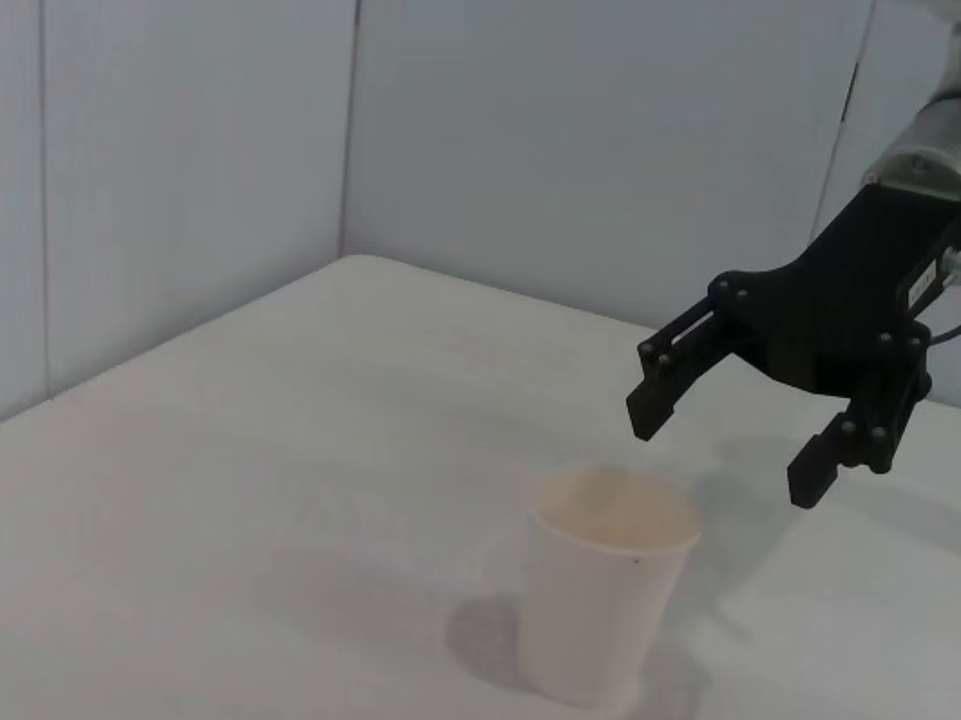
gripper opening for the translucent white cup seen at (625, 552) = 58 mm
